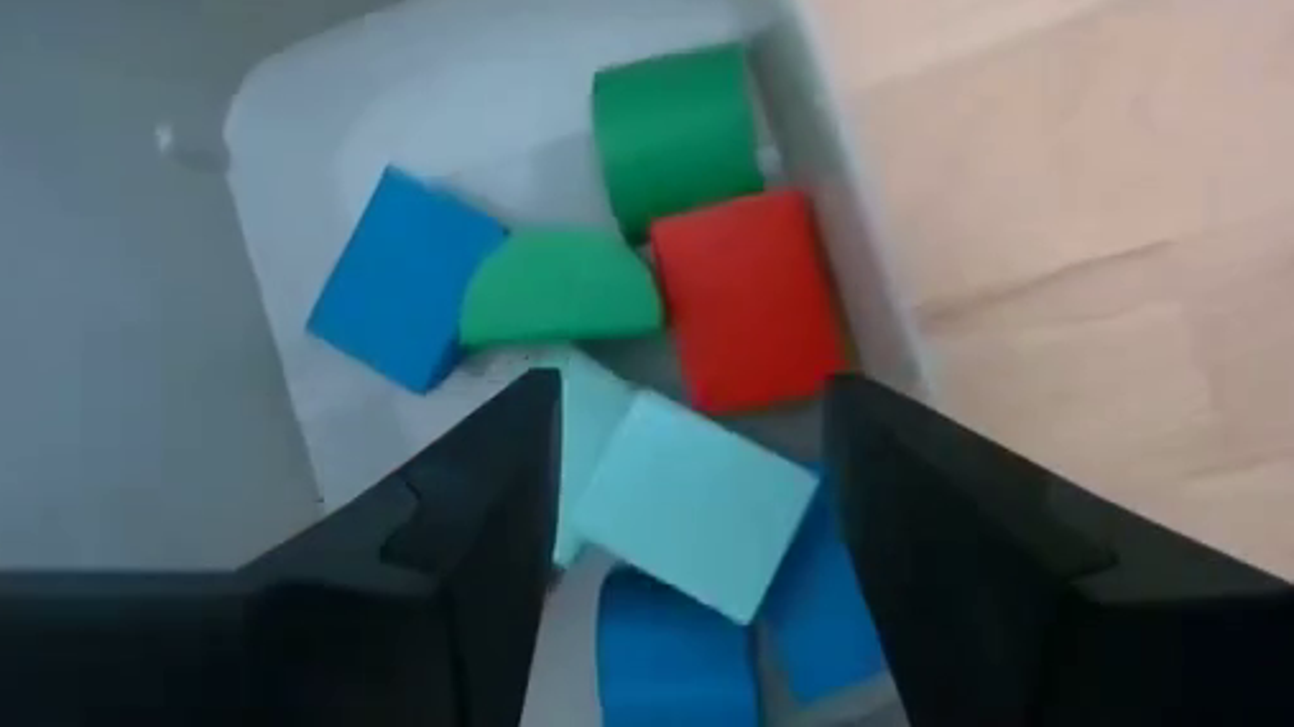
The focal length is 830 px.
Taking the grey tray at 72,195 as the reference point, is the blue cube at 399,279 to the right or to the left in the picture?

Right

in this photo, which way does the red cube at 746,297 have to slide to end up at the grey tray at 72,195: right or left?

Left

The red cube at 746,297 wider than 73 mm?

No

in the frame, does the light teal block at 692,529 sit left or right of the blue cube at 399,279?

Right

